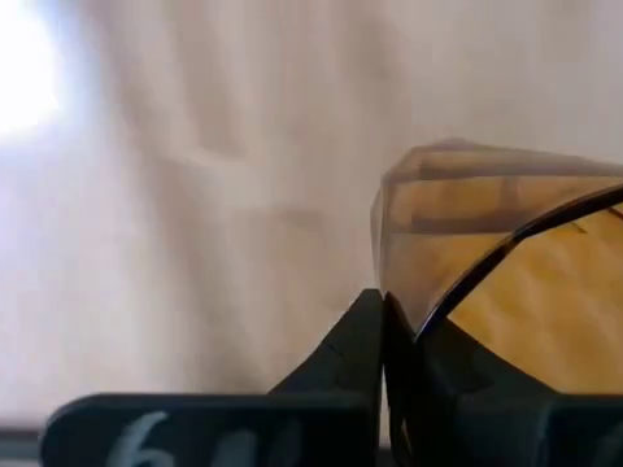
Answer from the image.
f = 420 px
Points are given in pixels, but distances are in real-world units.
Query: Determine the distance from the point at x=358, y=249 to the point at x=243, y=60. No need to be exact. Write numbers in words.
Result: One hundred thirty-nine millimetres
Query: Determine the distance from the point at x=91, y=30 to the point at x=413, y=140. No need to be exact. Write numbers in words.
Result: Two hundred thirty millimetres
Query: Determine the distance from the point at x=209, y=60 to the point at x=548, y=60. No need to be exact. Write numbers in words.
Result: Two hundred millimetres
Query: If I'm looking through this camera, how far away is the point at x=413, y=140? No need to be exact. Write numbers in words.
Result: Two hundred forty-three millimetres
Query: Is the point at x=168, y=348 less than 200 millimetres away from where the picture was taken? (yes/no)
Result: No
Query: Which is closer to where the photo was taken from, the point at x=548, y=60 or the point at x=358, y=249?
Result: The point at x=548, y=60
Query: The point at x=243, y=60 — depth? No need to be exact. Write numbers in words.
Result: Two hundred sixty-seven millimetres
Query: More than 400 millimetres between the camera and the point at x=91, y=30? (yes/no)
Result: No
